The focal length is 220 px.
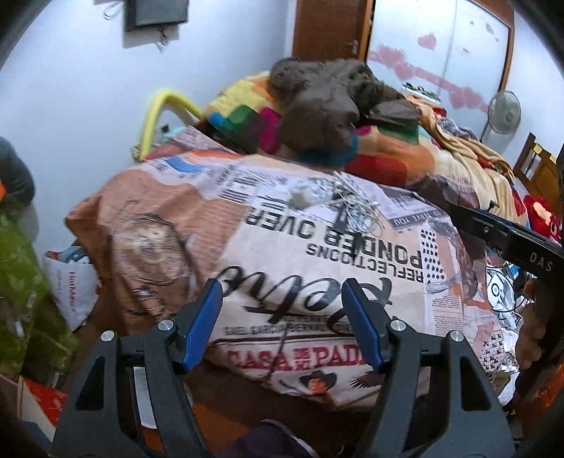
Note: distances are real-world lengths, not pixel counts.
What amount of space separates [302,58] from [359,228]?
9.200 feet

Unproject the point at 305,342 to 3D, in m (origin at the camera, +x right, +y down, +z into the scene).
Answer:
(0.034, 0.169, 0.285)

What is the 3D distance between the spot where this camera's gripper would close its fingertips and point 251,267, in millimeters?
187

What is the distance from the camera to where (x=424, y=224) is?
39.3 centimetres

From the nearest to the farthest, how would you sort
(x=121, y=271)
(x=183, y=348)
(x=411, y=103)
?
(x=183, y=348), (x=121, y=271), (x=411, y=103)

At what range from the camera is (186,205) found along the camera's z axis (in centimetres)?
38.1

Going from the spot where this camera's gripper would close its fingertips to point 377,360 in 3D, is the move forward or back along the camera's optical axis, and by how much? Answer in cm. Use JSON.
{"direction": "back", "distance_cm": 6.6}

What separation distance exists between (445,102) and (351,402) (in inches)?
95.04

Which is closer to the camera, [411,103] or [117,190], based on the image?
[117,190]

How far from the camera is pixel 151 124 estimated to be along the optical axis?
0.95 meters

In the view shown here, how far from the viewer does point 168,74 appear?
3.050ft

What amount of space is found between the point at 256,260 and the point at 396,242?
251mm

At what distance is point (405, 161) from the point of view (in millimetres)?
507

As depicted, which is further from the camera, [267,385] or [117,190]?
[117,190]

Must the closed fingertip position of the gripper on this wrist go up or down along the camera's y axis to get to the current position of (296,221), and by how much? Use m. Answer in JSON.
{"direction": "up", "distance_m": 0.046}

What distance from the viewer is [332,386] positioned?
0.26 meters

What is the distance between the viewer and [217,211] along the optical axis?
38.3 cm

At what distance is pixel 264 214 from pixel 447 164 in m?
0.56

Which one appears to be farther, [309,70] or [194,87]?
[194,87]

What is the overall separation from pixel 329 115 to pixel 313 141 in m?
0.08

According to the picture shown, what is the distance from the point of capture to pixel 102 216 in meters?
0.29

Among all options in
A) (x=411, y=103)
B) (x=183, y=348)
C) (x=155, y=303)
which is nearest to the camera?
(x=183, y=348)

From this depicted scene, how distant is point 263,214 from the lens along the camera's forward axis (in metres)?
0.39

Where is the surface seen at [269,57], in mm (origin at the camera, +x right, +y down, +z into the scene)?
(-145, -1922, 1899)

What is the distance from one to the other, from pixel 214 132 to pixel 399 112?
0.66 meters

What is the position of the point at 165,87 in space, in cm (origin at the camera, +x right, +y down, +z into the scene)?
(-70.4, -84.6, 96.6)

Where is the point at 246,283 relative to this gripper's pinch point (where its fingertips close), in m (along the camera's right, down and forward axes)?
(-0.052, 0.046, 0.170)
